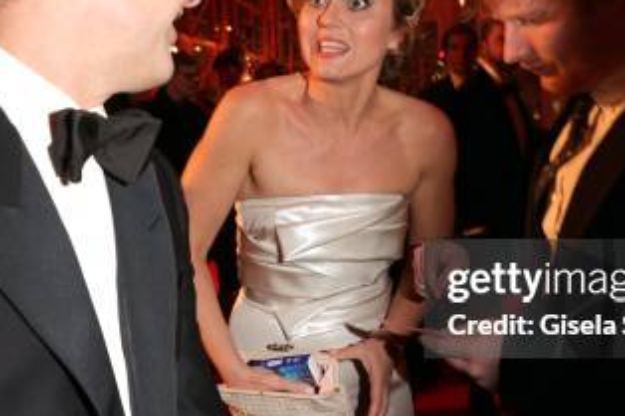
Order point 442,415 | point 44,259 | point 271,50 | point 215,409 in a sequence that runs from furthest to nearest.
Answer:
1. point 271,50
2. point 442,415
3. point 215,409
4. point 44,259

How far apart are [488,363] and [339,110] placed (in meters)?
0.89

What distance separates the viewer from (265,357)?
6.77ft

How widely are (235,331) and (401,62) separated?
105cm

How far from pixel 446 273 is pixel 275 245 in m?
0.51

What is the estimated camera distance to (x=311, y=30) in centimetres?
203

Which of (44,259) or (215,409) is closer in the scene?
(44,259)

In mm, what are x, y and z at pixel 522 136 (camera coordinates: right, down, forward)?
(1110, -380, 4283)

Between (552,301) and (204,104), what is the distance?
621 centimetres

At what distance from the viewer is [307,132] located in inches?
82.9

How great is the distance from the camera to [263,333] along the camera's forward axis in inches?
83.2

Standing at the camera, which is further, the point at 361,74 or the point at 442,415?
the point at 442,415

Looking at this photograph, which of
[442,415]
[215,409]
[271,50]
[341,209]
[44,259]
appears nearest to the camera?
[44,259]

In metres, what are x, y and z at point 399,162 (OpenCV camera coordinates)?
(0.23, -0.12, 2.12)

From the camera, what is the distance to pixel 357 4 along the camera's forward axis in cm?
200

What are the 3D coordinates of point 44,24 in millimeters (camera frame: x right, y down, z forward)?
(-298, -204, 898)

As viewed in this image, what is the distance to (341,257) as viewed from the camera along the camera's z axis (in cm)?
208

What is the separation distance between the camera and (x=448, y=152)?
2187 mm

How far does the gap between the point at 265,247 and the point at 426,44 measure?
39.1ft

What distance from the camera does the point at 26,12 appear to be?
0.89 metres

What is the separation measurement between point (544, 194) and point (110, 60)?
89 centimetres

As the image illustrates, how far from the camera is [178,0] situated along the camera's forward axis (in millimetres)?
971

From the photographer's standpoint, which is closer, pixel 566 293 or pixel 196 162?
pixel 566 293
